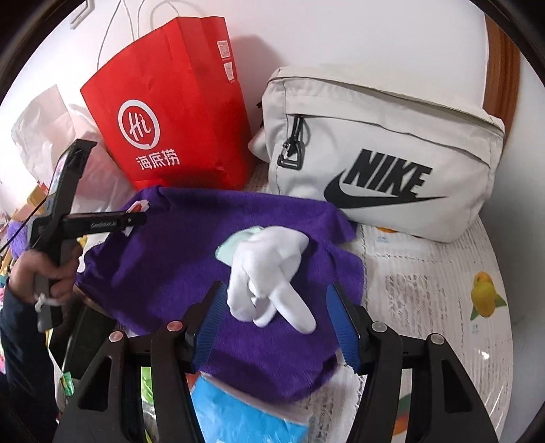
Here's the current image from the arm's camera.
* **sensor-to-tablecloth at [426, 290] distance:** 18.3 cm
* **sensor-to-blue tissue pack at [245, 409] distance:** 10.0 cm
* **sensor-to-surface at [399, 257] distance:** 21.4 cm
* **sensor-to-cream Nike bag at [392, 160] distance:** 17.9 cm
* **sensor-to-surface at [325, 386] distance:** 14.6 cm
* **sensor-to-surface at [341, 234] distance:** 21.9 cm
* **the surface at [138, 234] depth estimate:** 29.4 cm
